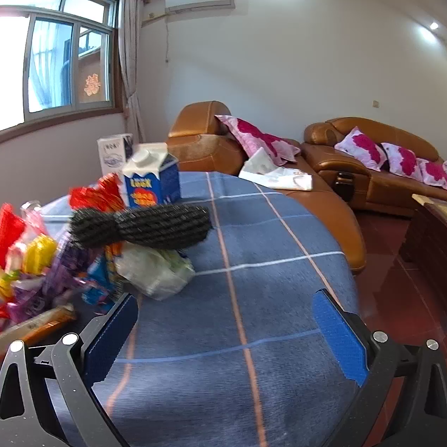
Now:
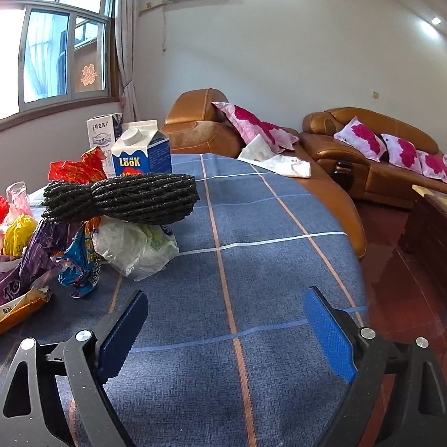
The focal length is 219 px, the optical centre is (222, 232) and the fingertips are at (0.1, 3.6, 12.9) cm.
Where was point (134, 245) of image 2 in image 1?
[155, 268]
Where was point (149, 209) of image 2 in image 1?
[169, 237]
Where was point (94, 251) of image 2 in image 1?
[117, 272]
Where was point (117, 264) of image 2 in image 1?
[139, 285]
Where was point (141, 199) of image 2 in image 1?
[162, 229]
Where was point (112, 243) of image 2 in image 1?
[135, 267]
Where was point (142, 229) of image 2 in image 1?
[161, 254]
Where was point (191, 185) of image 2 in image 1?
[205, 216]
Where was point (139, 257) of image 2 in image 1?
[159, 279]
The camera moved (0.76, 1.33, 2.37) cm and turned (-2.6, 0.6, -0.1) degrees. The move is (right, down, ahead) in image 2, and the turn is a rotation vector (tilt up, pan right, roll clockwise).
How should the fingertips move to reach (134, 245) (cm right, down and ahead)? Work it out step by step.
Same point in image 1: (155, 268)
Lens distortion: too large to triangulate
Depth by eye ≈ 15.8 cm
Right of the camera ≈ -6.7 cm
Down from the camera ≈ 1.0 cm
Offset = (right, down, depth) - fingertips = (-6.7, 1.0, 15.8) - (0.1, 3.6, 12.9) = (-6.8, -2.6, 2.9) cm
Between the fingers? no
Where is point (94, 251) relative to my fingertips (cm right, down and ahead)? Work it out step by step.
Same point in image 1: (117, 272)
Lens distortion: too large to triangulate
Depth by eye ≈ 16.4 cm
Right of the camera ≈ -11.0 cm
Down from the camera ≈ 1.6 cm
Offset = (right, down, depth) - fingertips = (-11.0, 1.6, 16.4) - (0.1, 3.6, 12.9) = (-11.1, -2.0, 3.5) cm
Between the fingers? no
